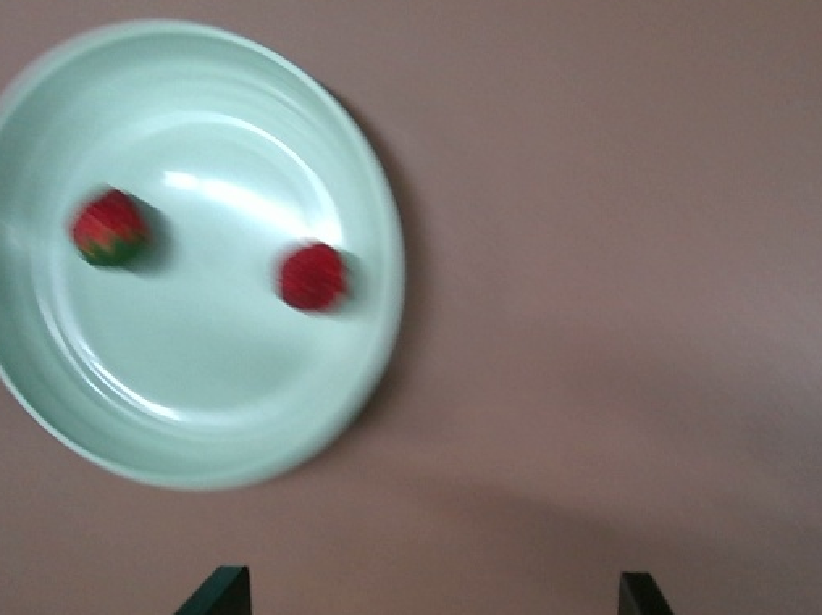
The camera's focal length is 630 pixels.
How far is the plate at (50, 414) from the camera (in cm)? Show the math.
Physical size ~ 20.4 cm
Edges: (11, 85), (348, 422)
Size in the image = sqrt((348 - 11)**2 + (422 - 85)**2) = 477 px
Distance = focal length * physical size / size in the image = 630 * 20.4 / 477 = 26.9 cm
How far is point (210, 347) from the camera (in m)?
0.29
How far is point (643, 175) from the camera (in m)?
0.27
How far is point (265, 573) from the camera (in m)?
0.31
